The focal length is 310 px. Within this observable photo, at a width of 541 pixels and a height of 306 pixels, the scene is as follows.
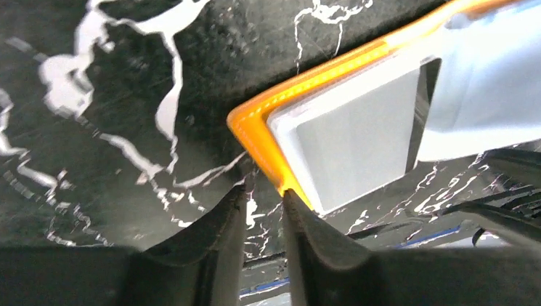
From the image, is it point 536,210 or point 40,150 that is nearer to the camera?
point 40,150

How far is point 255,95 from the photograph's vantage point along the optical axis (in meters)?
0.107

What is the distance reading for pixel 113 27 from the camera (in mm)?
75

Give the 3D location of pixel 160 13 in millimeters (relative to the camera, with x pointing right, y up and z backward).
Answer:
(-27, 34, -76)

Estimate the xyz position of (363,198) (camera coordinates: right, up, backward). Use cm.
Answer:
(6.4, -3.1, -21.6)

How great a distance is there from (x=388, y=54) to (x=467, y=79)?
0.039m

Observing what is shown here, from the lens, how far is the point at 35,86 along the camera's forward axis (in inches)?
3.17

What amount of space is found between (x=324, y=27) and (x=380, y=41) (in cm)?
2.0

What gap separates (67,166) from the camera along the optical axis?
0.349 ft

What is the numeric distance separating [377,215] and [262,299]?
0.635 feet

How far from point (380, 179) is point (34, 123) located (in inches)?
5.85

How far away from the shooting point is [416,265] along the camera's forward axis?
33 mm

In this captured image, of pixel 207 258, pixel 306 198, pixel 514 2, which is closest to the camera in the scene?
pixel 207 258

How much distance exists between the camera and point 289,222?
108 millimetres

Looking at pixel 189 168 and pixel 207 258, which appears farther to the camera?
pixel 189 168

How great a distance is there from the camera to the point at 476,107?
0.438 feet

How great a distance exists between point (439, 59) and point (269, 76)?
0.057 m

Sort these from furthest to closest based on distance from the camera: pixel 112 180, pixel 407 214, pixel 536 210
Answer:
pixel 536 210 > pixel 407 214 > pixel 112 180

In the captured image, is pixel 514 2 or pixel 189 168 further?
pixel 189 168

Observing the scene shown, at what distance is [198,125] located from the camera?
111 mm

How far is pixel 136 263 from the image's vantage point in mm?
36

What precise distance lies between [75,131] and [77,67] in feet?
0.080

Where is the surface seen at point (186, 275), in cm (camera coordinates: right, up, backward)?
(-1.2, -1.8, -4.5)
